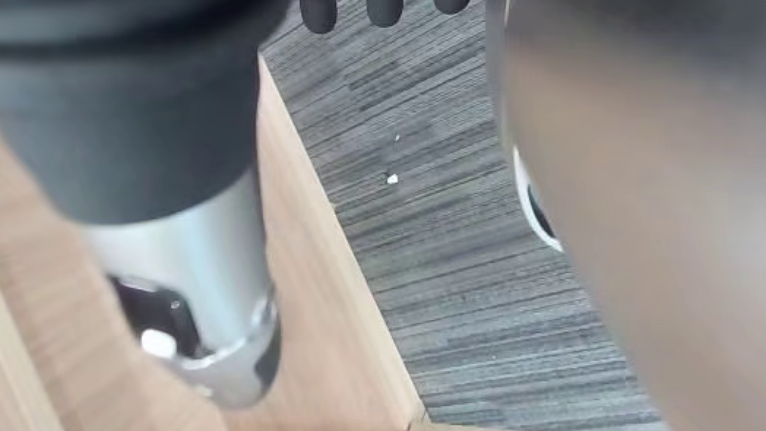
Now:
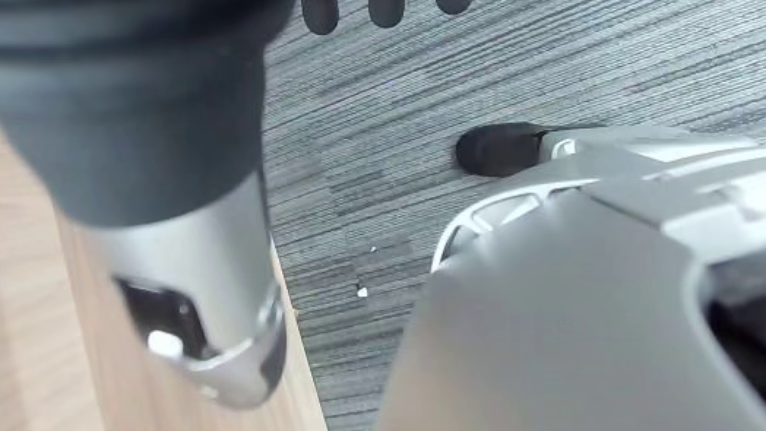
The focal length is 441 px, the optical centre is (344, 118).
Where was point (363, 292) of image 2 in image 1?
[393, 179]
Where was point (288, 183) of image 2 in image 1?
[308, 87]
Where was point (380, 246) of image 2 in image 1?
[404, 133]
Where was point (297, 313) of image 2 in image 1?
[334, 206]
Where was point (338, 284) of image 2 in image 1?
[368, 175]
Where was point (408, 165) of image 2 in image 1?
[422, 51]
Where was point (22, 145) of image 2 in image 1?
on the gripper
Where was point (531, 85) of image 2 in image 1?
out of view
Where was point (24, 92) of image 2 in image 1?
on the gripper
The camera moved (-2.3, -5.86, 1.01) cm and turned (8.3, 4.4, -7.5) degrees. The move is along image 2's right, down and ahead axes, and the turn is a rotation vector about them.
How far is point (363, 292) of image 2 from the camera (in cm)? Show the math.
Match in image 1: (393, 179)
Lens distortion: small
With the camera's turn undone = (393, 179) rotated by (-8.3, -4.4, 7.5) degrees = (347, 249)
Disparity in y = 249 - 292 = -43 px
Pixels from centre = 249 - 118 = 131 px
Depth = (focal length * move down - pixels from centre * move ahead) / disparity = (441 * (-5.86) - 131 * 1.01) / (-43) = (-2584.26 - 132.31) / (-43) = -2716.57 / (-43) = 63.2 cm
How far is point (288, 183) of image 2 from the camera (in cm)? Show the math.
Match in image 1: (308, 87)
Lens distortion: small
With the camera's turn undone = (308, 87) rotated by (-8.3, -4.4, 7.5) degrees = (274, 144)
Disparity in y = 144 - 183 = -39 px
Pixels from centre = 144 - 118 = 26 px
Depth = (focal length * move down - pixels from centre * move ahead) / disparity = (441 * (-5.86) - 26 * 1.01) / (-39) = (-2584.26 - 26.26) / (-39) = -2610.52 / (-39) = 66.9 cm
